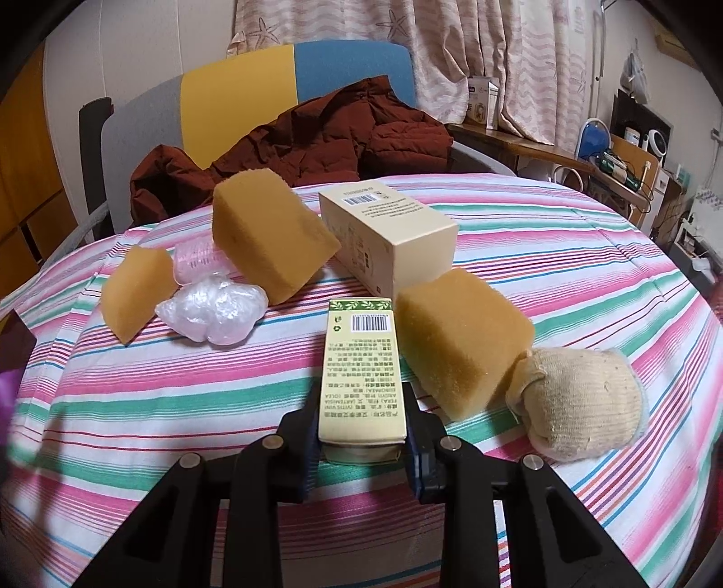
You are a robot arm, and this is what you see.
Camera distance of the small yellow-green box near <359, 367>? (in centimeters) 11 cm
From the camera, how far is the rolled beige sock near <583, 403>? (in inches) 3 in
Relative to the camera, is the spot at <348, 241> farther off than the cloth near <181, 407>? yes
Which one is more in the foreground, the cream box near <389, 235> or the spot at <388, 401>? the spot at <388, 401>
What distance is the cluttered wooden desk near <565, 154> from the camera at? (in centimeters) 70 cm
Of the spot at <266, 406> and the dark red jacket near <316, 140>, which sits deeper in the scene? the dark red jacket near <316, 140>
